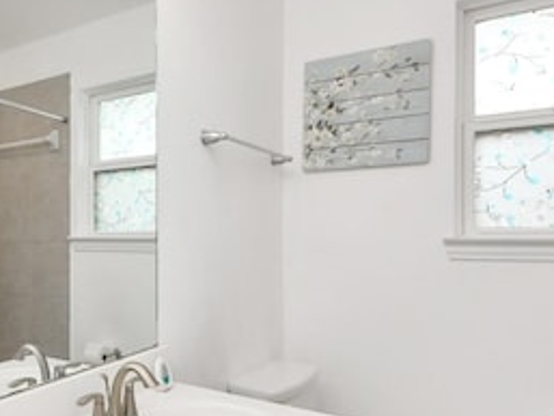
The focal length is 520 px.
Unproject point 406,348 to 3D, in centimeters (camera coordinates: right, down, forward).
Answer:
(43, 52, 213)

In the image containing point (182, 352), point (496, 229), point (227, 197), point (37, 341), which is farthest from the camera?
point (496, 229)

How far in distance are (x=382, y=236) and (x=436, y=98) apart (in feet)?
1.74

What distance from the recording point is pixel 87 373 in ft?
3.66

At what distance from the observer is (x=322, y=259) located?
7.31 ft

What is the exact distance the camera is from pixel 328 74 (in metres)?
2.23

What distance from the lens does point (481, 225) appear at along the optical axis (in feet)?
7.08

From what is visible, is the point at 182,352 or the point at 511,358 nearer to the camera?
the point at 182,352

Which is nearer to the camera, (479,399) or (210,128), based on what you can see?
(210,128)

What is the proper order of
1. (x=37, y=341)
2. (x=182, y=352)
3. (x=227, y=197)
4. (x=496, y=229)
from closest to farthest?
(x=37, y=341)
(x=182, y=352)
(x=227, y=197)
(x=496, y=229)

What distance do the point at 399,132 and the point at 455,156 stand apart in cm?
20

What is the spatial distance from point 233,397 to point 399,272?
103 centimetres

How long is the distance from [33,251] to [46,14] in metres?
0.54

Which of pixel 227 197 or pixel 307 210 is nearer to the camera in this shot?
pixel 227 197

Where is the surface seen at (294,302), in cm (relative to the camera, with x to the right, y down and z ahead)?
(4, 40, 226)

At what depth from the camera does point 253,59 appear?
2012 millimetres

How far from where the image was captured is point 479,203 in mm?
2168

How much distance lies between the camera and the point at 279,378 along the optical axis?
1.91 metres

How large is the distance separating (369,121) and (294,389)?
3.40ft

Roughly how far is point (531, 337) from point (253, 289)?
0.89 m

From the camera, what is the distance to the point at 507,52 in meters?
2.18

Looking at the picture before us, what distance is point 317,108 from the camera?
2245mm

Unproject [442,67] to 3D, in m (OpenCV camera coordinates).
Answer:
(0.54, -0.50, 2.12)
